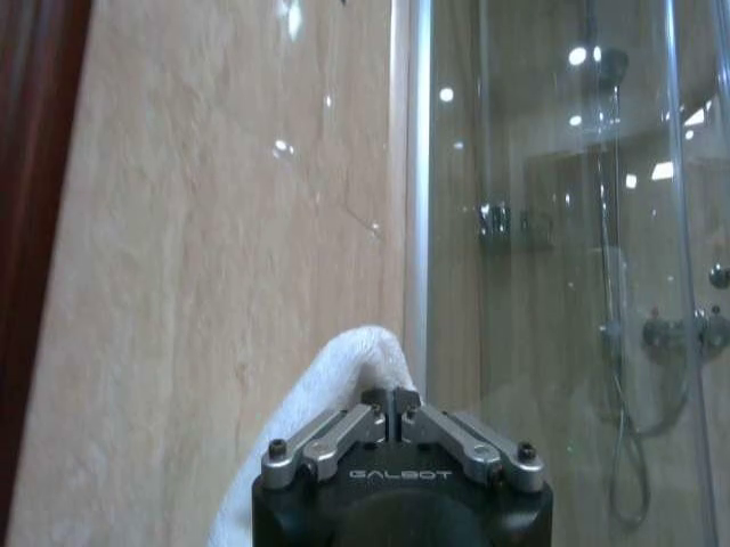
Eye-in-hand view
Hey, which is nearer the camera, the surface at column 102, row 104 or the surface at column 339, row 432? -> surface at column 339, row 432
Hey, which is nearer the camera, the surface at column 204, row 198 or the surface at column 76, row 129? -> surface at column 76, row 129
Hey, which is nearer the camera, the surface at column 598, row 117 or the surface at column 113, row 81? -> surface at column 113, row 81
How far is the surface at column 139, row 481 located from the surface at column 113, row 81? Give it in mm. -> 189
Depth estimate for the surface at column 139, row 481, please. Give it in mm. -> 235
